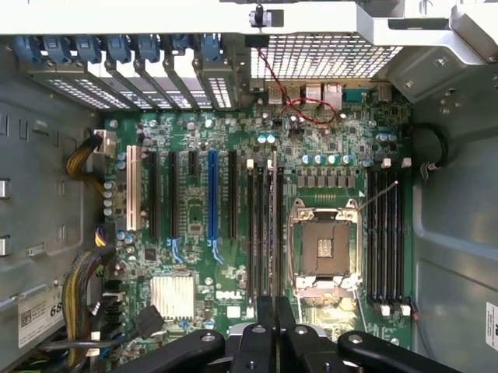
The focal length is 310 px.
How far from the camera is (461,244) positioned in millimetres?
248

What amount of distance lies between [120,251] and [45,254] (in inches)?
3.36

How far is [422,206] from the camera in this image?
0.307 meters

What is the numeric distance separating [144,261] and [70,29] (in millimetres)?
226

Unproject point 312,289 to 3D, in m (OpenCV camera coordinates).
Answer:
(0.066, 0.103, 0.316)

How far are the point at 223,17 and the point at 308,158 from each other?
175mm

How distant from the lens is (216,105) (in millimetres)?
305

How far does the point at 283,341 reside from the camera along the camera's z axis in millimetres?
103

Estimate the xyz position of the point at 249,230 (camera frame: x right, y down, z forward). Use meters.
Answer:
(0.001, 0.042, 0.319)

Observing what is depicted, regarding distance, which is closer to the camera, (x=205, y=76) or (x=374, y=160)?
(x=205, y=76)

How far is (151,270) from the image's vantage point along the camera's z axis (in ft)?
1.062

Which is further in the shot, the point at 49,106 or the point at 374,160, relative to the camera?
the point at 374,160

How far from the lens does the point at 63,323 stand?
0.271 m

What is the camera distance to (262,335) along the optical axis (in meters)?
0.097

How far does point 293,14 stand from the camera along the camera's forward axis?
0.556ft

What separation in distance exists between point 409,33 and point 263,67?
115mm

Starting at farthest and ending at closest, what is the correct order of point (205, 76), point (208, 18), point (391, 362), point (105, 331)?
point (105, 331) → point (205, 76) → point (208, 18) → point (391, 362)
